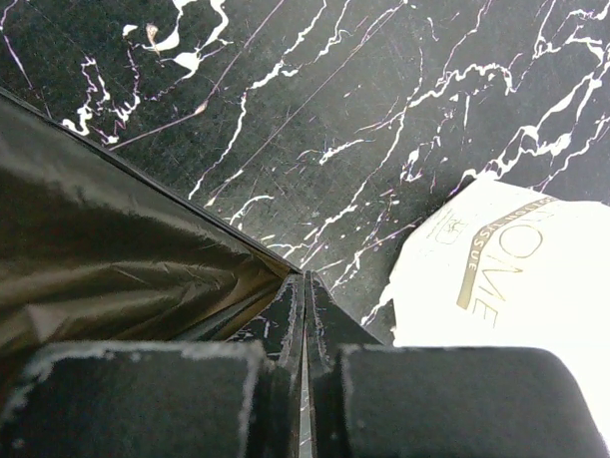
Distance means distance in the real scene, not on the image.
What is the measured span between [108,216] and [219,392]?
0.16 metres

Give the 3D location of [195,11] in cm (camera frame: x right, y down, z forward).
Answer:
(-4.5, -9.0, 16.2)

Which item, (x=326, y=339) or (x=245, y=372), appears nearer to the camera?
(x=245, y=372)

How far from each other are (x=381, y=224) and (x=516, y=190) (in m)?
0.08

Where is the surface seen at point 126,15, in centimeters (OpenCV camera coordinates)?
(-7.0, -8.4, 15.3)

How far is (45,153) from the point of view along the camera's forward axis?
153 mm

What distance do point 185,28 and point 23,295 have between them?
0.420 ft

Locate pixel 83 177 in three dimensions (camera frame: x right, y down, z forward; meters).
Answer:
(-0.091, -0.021, 0.160)

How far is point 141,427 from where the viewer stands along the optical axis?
0.100 feet

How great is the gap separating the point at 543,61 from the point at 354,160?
14.9 cm

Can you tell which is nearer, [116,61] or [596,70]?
[116,61]

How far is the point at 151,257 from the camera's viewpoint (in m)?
0.18

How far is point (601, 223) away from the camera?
174mm

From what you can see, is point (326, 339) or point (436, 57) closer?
point (326, 339)

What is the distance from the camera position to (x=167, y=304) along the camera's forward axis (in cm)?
18.5

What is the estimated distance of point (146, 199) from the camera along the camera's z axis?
0.568 ft

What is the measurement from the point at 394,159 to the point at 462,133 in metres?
0.05

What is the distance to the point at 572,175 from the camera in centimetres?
29.2

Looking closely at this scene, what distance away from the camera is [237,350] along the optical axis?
0.04 metres

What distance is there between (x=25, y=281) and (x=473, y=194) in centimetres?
23.3

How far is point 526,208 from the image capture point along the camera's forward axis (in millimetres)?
198

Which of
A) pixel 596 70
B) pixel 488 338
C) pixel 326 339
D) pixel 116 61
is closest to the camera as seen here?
pixel 326 339

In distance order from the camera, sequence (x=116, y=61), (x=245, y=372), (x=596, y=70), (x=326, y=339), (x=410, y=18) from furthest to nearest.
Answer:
(x=596, y=70) > (x=410, y=18) > (x=116, y=61) > (x=326, y=339) > (x=245, y=372)
